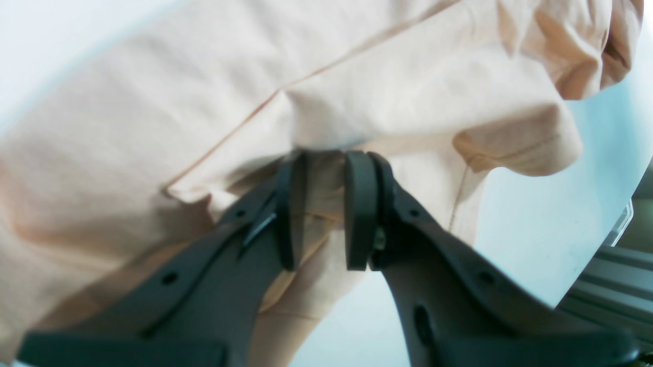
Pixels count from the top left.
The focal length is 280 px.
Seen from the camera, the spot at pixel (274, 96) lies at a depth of 0.104 meters.
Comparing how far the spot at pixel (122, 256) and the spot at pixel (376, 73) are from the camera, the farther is the spot at pixel (376, 73).
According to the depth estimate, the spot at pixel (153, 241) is 0.094 meters from the camera.
